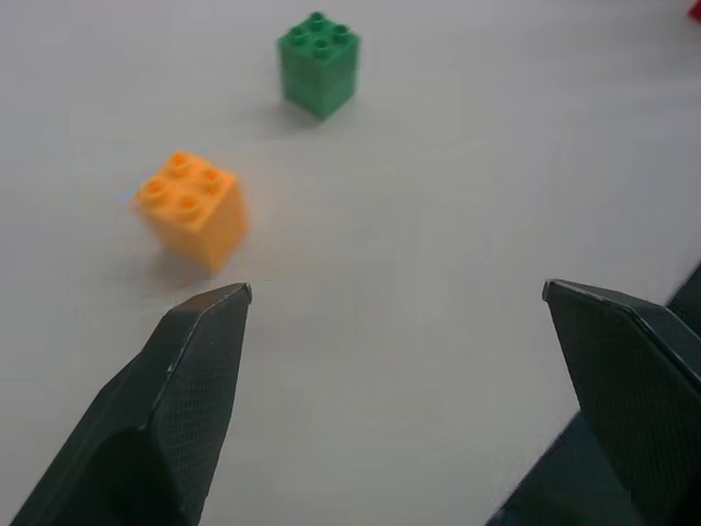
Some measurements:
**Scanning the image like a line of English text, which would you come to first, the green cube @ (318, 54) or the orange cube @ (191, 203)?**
The orange cube.

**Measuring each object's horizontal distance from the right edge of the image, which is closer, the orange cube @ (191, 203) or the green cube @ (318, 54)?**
The green cube.

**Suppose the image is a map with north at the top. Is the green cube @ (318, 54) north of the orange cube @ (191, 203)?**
Yes.

